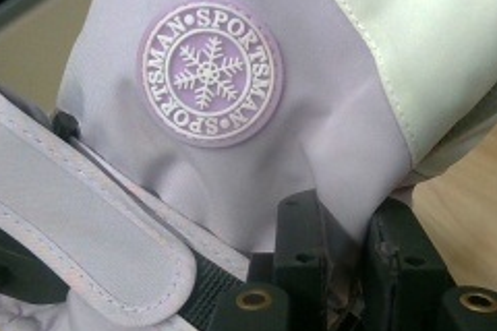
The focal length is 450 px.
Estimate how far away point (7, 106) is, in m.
0.093
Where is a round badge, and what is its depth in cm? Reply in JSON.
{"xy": [210, 75], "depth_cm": 8.8}
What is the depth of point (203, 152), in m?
0.093
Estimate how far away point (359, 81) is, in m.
0.088
